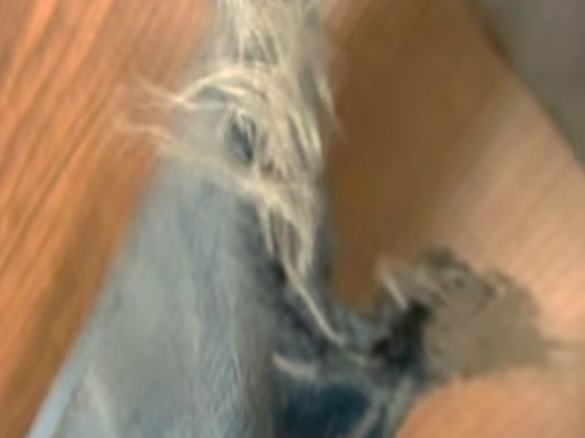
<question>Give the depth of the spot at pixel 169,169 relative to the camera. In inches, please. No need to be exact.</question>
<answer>10 in.</answer>
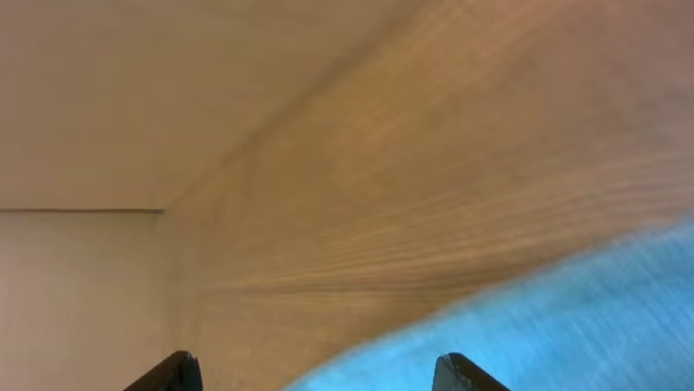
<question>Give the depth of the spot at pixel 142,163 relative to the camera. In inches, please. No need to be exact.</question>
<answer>21 in.</answer>
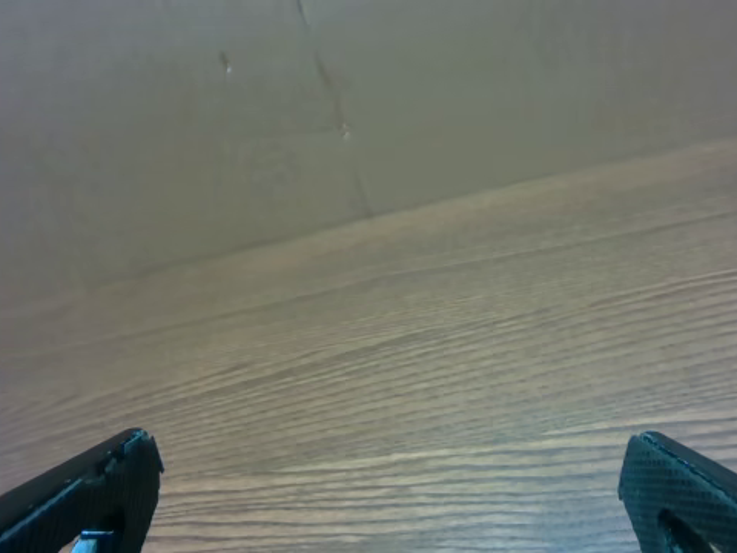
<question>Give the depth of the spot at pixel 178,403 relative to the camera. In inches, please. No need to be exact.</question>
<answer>17 in.</answer>
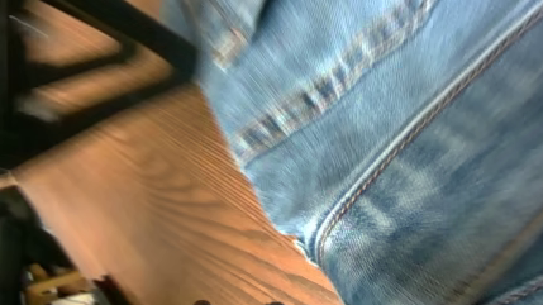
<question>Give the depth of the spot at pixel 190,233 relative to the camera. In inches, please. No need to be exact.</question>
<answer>13 in.</answer>
